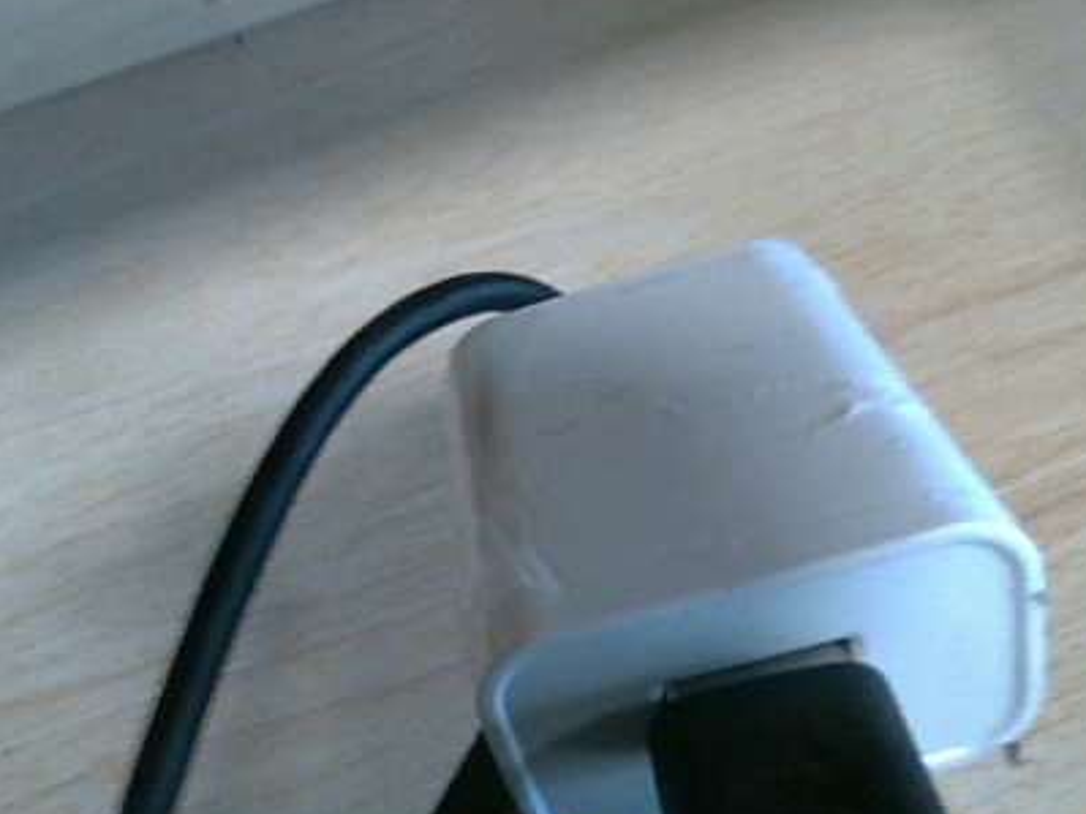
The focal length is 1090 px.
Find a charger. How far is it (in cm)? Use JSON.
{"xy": [717, 475], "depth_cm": 8.0}
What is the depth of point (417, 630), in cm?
17.6
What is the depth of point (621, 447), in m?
0.09
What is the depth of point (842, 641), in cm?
7.4
